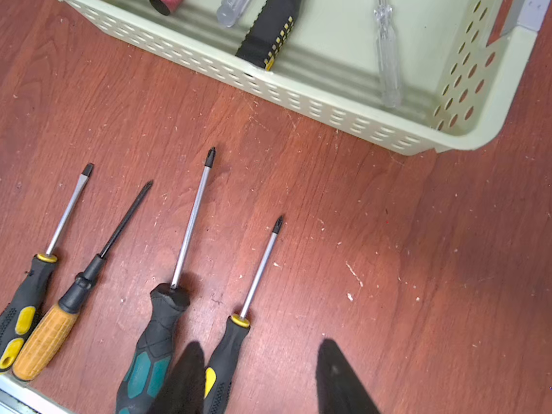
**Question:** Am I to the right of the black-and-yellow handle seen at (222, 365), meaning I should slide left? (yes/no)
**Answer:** Yes.

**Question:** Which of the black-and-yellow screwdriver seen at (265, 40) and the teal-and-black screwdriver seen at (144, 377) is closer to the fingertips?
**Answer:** The teal-and-black screwdriver.

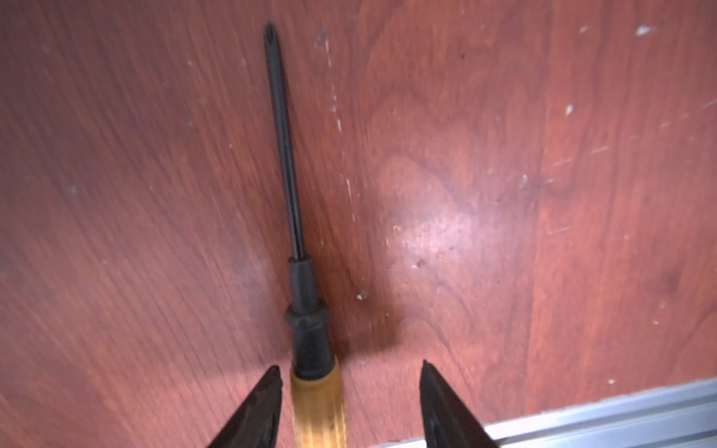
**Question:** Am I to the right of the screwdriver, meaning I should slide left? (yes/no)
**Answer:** Yes.

